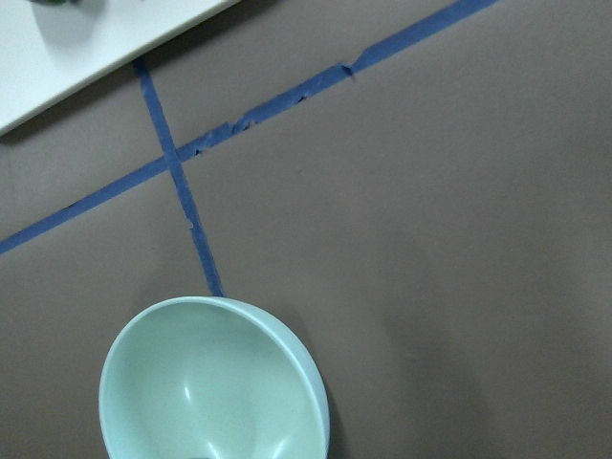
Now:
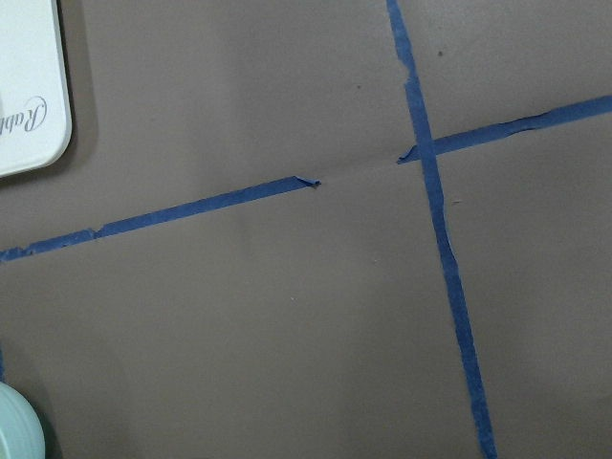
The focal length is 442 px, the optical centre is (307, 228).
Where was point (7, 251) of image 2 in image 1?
[210, 132]
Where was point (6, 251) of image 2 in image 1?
[208, 134]
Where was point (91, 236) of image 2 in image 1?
[343, 74]
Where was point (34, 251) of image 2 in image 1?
[254, 122]
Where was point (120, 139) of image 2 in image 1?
out of view
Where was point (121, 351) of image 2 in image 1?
[419, 228]
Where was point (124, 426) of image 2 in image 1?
[440, 339]
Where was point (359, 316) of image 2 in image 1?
out of view
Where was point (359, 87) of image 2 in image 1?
out of view
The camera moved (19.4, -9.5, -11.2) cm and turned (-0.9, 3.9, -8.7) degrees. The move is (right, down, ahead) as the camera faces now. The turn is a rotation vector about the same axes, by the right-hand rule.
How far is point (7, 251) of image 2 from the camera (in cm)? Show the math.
In image 1: (210, 132)
Lens distortion: small
Without the rotation = (210, 132) rotated by (0.9, -3.9, 8.7) degrees = (194, 107)
Shift in x = 194 - 7 = 187 px
Pixels from centre = 194 - 307 = -113 px
Depth = (focal length * move right - pixels from centre * move ahead) / shift = (442 * 19.4 - (-113) * (-11.2)) / 187 = (8574.8 - 1265.6) / 187 = 7309.2 / 187 = 39.1 cm
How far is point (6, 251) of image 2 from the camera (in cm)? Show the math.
In image 1: (208, 134)
Lens distortion: small
Without the rotation = (208, 134) rotated by (0.9, -3.9, 8.7) degrees = (192, 109)
Shift in x = 192 - 6 = 186 px
Pixels from centre = 192 - 307 = -115 px
Depth = (focal length * move right - pixels from centre * move ahead) / shift = (442 * 19.4 - (-115) * (-11.2)) / 186 = (8574.8 - 1288) / 186 = 7286.8 / 186 = 39.2 cm
